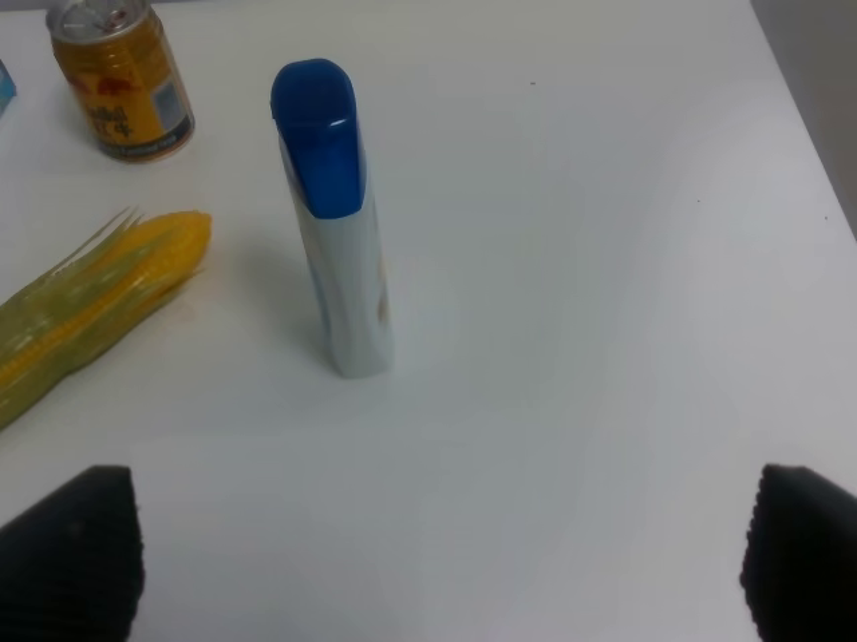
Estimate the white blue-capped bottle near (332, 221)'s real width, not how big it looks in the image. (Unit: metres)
approx. 0.031 metres
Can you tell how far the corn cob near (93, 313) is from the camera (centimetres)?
approx. 42.1 centimetres
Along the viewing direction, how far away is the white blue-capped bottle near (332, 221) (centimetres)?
approx. 32.7 centimetres
